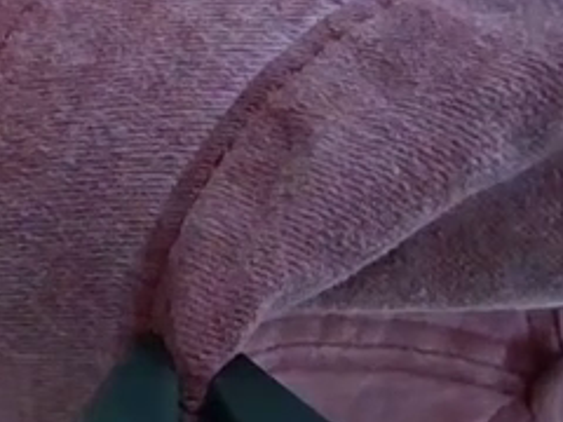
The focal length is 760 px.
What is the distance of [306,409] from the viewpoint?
0.08 metres

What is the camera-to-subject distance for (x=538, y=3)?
118 millimetres

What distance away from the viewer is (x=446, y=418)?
152mm

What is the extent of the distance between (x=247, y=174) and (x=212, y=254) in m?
0.01

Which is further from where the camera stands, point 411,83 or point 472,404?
point 472,404

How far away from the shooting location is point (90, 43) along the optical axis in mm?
111

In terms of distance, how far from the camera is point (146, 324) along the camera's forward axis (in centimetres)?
10.1

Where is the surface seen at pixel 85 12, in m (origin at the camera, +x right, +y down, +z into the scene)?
(-0.030, -0.030, 0.113)

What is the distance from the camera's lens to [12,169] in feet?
0.34

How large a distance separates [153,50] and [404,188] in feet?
0.13

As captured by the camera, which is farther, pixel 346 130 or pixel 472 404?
pixel 472 404

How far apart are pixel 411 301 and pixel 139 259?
4.2 centimetres

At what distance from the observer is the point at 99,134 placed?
10.5cm

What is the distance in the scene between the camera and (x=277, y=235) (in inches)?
3.87

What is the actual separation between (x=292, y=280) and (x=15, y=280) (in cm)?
4.0

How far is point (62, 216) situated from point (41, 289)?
0.43 inches

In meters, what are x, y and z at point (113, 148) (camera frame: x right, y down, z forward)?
(-0.023, -0.009, 0.104)

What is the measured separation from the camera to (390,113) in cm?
10.6

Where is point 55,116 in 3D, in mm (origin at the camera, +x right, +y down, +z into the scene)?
(-33, -14, 107)

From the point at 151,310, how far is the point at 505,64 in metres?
0.06
